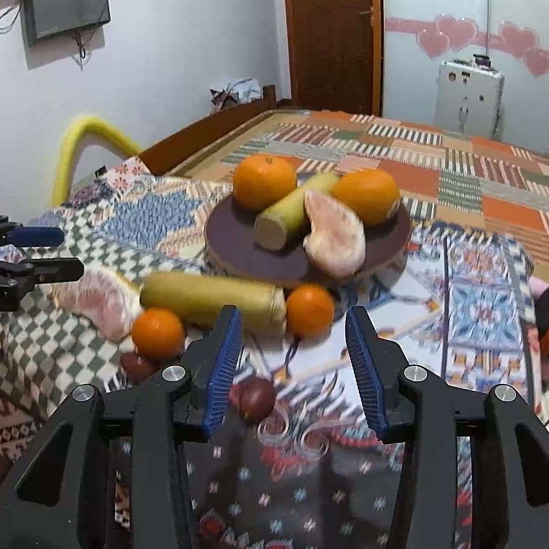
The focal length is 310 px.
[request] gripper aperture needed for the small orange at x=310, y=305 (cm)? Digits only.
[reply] 3.2
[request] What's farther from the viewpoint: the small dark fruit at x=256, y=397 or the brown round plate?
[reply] brown round plate
